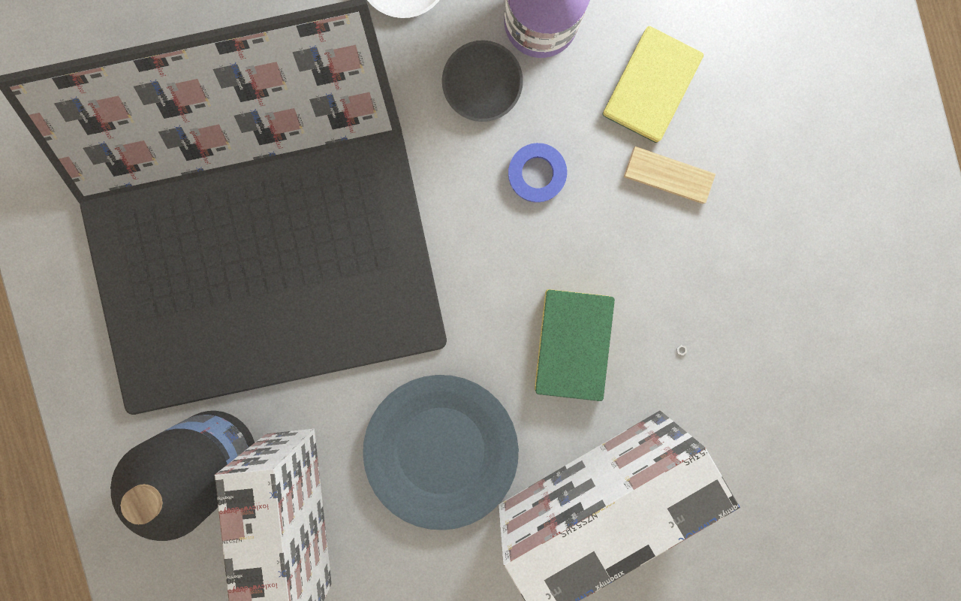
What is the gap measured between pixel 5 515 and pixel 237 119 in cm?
126.4

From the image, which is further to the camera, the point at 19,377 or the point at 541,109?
the point at 19,377

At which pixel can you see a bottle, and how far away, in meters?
[176, 475], 1.167 meters

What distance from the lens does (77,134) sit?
1316 mm

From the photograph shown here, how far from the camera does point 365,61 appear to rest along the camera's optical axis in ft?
4.26

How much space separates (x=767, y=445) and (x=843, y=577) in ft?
0.52

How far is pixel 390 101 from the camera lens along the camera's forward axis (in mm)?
1361

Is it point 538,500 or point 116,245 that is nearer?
point 538,500

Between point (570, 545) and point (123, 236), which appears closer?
point (570, 545)

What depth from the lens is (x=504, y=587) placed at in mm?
1436

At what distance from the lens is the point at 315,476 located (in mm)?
1401

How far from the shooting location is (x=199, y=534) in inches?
56.46

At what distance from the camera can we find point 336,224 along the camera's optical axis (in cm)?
141.3

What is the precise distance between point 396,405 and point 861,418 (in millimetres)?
476

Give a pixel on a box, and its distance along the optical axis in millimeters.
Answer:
(611, 511), 1144 millimeters

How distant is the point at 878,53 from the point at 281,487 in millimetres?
745

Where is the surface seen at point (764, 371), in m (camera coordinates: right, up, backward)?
(0.291, -0.073, -1.430)

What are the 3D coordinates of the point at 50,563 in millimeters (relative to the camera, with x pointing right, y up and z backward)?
(-721, -441, -2340)

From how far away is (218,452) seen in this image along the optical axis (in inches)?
49.68
